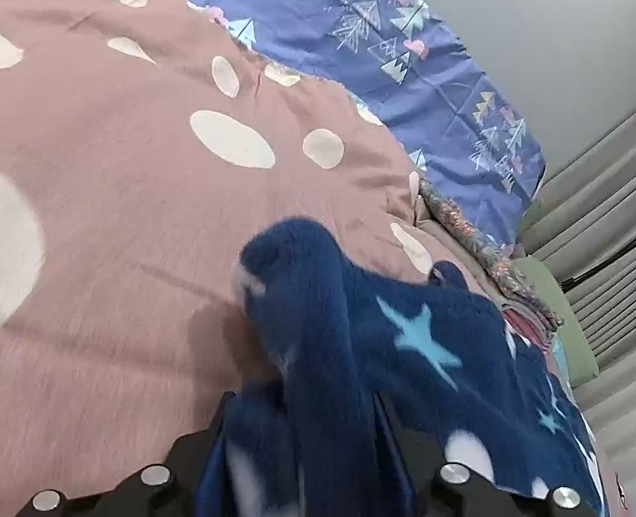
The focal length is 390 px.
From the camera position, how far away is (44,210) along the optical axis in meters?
0.117

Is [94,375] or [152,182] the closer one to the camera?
[94,375]

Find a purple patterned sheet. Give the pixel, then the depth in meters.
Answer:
(375,37), 0.913 meters

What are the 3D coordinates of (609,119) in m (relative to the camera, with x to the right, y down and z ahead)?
(1.395, -0.721, 1.372)

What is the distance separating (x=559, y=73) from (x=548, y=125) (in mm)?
250

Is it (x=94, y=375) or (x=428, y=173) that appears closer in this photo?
(x=94, y=375)

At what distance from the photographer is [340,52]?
2.943 feet

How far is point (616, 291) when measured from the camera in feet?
3.819

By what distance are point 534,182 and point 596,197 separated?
0.416 meters

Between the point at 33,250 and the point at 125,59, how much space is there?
24.4 cm

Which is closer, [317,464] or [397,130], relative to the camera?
[317,464]

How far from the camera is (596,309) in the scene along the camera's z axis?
1208 mm

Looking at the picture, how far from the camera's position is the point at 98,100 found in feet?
0.625

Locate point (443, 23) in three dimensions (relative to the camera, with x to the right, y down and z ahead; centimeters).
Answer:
(37.8, -72.1, 96.2)

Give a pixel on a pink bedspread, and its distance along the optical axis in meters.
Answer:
[62,162], 0.139 meters

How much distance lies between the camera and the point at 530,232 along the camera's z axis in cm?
161.0

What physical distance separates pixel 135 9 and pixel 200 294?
1.464 feet

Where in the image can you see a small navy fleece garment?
[412,349]

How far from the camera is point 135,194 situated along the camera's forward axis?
0.156m

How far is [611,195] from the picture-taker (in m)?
1.340
